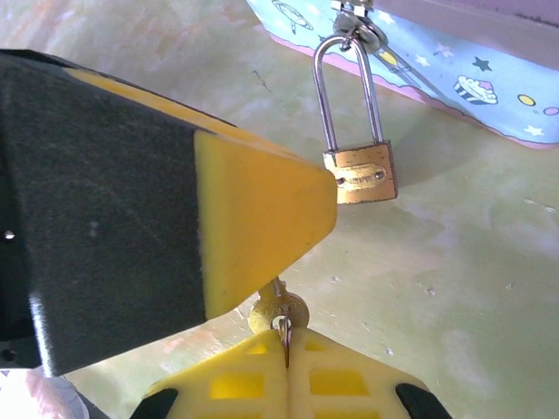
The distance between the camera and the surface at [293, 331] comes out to 8.7 centimeters.
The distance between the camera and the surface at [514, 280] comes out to 13.8 centimeters.
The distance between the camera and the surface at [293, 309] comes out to 9.7 centimeters.
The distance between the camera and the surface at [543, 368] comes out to 12.9 centimeters.
